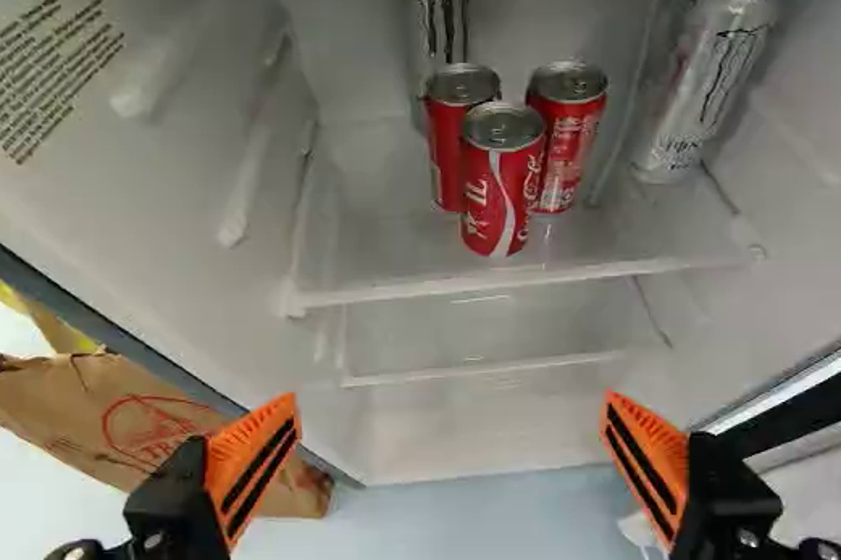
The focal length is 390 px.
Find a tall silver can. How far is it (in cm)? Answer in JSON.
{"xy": [727, 12], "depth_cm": 24.1}
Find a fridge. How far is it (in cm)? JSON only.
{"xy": [217, 204], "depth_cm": 23.6}
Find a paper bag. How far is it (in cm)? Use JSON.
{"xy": [96, 410], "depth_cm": 43.6}
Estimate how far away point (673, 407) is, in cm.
46.7
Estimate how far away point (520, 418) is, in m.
0.628
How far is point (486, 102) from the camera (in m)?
0.263
